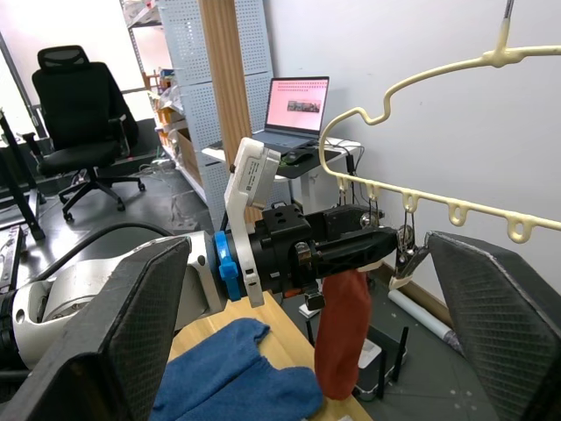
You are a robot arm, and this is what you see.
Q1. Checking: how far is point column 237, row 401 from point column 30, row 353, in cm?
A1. around 24.1 cm

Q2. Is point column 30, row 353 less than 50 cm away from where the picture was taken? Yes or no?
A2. yes

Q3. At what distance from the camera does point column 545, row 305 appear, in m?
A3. around 0.063 m

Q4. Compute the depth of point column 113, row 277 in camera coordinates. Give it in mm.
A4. around 75 mm

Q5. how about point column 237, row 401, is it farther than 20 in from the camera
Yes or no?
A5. no

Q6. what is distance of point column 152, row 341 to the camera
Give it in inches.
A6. around 3.0 in

